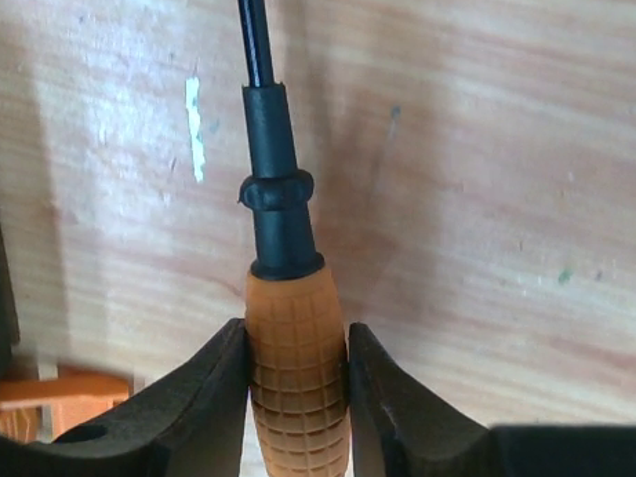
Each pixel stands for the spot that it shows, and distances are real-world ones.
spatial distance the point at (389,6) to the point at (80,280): 11.5cm
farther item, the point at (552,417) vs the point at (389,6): the point at (552,417)
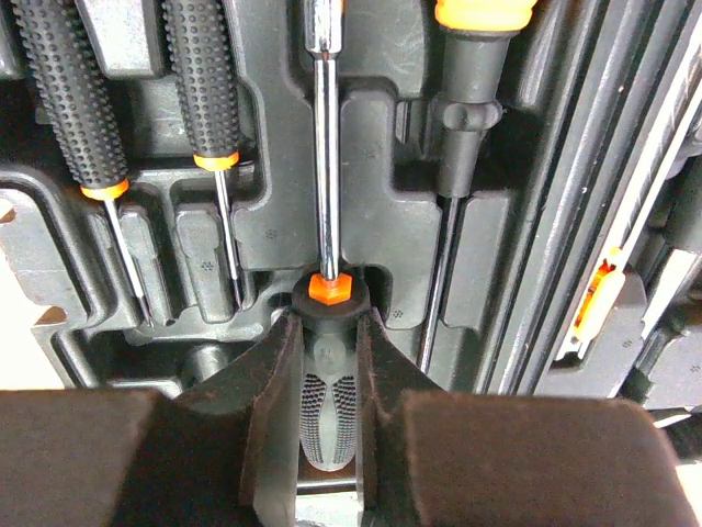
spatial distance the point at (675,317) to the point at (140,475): 18.4cm
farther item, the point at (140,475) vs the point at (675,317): the point at (675,317)
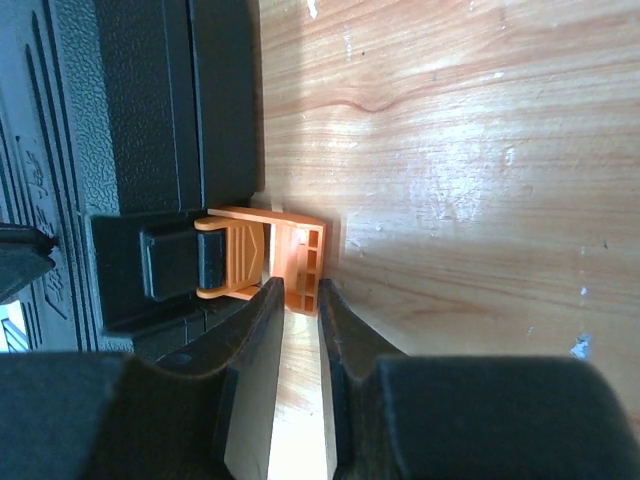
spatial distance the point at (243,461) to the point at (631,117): 10.7cm
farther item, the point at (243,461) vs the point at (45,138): the point at (45,138)
